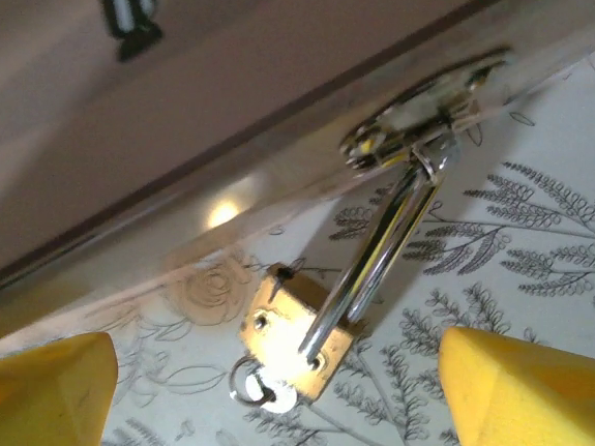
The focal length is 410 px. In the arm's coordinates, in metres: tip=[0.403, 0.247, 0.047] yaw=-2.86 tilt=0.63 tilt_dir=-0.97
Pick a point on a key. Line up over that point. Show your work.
Key: pixel (258, 389)
Where the gripper would land: (289, 339)
Error right in the picture ≈ -0.014 m
Error up in the picture ≈ -0.019 m
Picture right, in the arm's axes = (cos(yaw), sin(yaw)) = (cos(-2.86), sin(-2.86)) = (-0.961, -0.278)
Picture up, in the arm's axes = (-sin(yaw), cos(yaw)) = (0.278, -0.961)
Move = error right · picture right + error up · picture up = -0.014 · (-0.961, -0.278) + (-0.019) · (0.278, -0.961) = (0.008, 0.022) m
Target = tip + move = (0.403, 0.247) + (0.008, 0.022) = (0.411, 0.269) m
Length of the move = √(0.008² + 0.022²) = 0.023 m
Lined up to begin with (within 0.02 m)? 0.023 ≥ 0.02, so no
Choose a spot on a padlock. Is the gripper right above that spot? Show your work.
Padlock: pixel (296, 335)
Where the gripper would land: (289, 339)
Error right in the picture ≈ 0.002 m
Error up in the picture ≈ 0.000 m
Picture right, in the arm's axes = (cos(yaw), sin(yaw)) = (cos(-2.86), sin(-2.86)) = (-0.961, -0.278)
Picture up, in the arm's axes = (-sin(yaw), cos(yaw)) = (0.278, -0.961)
Move = error right · picture right + error up · picture up = 0.002 · (-0.961, -0.278) + 0.000 · (0.278, -0.961) = (-0.002, -0.001) m
Target = tip + move = (0.403, 0.247) + (-0.002, -0.001) = (0.401, 0.246) m
Length of the move = √((-0.002)² + (-0.001)²) = 0.002 m
Lined up (within 0.02 m)? 0.002 < 0.02, so yes
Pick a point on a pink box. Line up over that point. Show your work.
Pink box: pixel (199, 73)
Where the gripper would land: (289, 339)
Error right in the picture ≈ 0.004 m
Error up in the picture ≈ 0.042 m
Picture right, in the arm's axes = (cos(yaw), sin(yaw)) = (cos(-2.86), sin(-2.86)) = (-0.961, -0.278)
Picture up, in the arm's axes = (-sin(yaw), cos(yaw)) = (0.278, -0.961)
Move = error right · picture right + error up · picture up = 0.004 · (-0.961, -0.278) + 0.042 · (0.278, -0.961) = (0.008, -0.041) m
Target = tip + move = (0.403, 0.247) + (0.008, -0.041) = (0.411, 0.206) m
Length of the move = √(0.008² + (-0.041)²) = 0.042 m
Lined up to begin with (within 0.02 m)? 0.042 ≥ 0.02, so no
